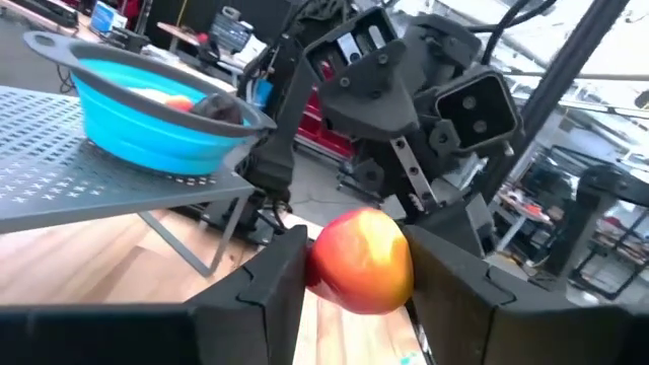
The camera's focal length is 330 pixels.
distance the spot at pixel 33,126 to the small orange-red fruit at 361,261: 36.9 centimeters.
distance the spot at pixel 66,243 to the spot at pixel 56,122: 15.4 centimeters.
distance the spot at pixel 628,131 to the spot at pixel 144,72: 595.0 centimeters.
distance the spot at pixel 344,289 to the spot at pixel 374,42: 16.8 centimeters.
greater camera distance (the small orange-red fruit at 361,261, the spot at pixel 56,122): The spot at pixel 56,122.
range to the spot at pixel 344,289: 8.2 centimeters.
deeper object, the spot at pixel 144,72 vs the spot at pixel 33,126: The spot at pixel 144,72.
